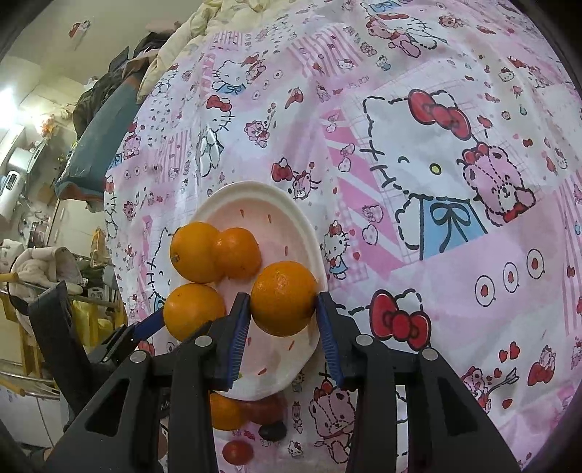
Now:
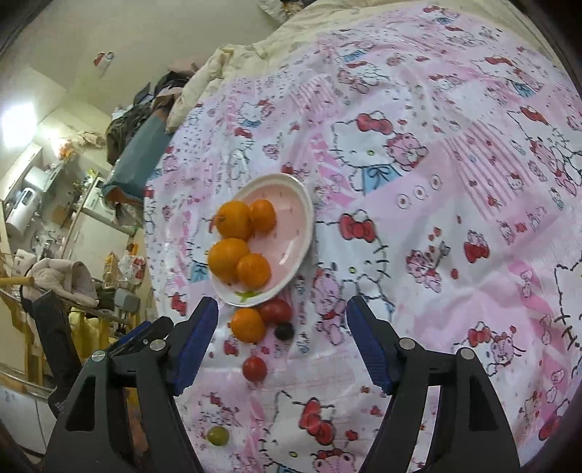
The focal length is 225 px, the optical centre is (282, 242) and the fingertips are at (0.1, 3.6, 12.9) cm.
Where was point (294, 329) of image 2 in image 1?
[286, 429]
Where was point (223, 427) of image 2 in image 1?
out of view
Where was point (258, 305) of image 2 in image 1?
[235, 399]
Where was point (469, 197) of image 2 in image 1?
[562, 295]
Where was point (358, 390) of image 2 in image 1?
out of view
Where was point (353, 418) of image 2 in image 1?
out of view
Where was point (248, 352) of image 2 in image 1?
[229, 435]
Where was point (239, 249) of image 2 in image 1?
[205, 308]
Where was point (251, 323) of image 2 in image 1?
[228, 418]
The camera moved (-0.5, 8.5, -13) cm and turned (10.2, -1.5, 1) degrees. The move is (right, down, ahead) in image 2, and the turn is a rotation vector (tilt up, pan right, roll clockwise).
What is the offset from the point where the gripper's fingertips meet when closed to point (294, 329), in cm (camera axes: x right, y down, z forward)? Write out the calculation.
Match in image 1: (286, 429)
Lens distortion: too large to triangulate
Estimated depth ≈ 24.0 cm
Right of the camera ≈ 1.4 cm
Down from the camera ≈ 9.8 cm
From the fingertips = (right, down, depth) - fingertips = (1.4, 9.8, 24.0) - (0.1, 3.6, 12.9) = (1.3, 6.2, 11.1) cm
Is that point where the fingertips would close? no
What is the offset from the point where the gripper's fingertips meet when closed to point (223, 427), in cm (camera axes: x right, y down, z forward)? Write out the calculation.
Match in image 1: out of view, so can't triangulate
Estimated depth ≈ 22.4 cm
Right of the camera ≈ -8.1 cm
Down from the camera ≈ 25.6 cm
From the fingertips = (right, down, depth) - fingertips = (-8.1, 25.6, 22.4) - (0.1, 3.6, 12.9) = (-8.2, 22.0, 9.5) cm
Is that point where the fingertips would close? no
